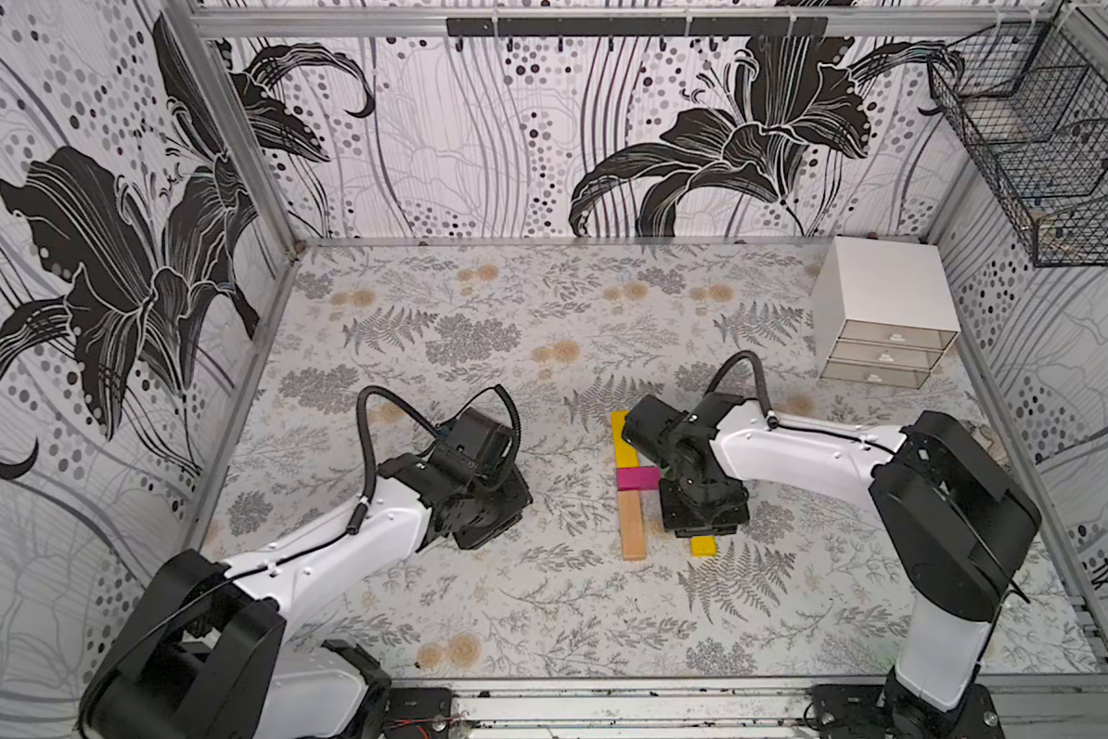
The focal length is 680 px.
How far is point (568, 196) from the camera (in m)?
1.206
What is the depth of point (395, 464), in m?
0.635
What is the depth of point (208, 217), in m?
1.025
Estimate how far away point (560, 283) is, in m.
1.177
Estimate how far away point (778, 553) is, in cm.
87.5
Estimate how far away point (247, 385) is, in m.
1.107
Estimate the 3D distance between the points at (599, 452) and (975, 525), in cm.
54.3
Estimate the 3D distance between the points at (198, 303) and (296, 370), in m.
0.171
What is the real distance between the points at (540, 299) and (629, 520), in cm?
41.3
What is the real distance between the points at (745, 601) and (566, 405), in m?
0.361
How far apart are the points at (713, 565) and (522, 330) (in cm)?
46.2
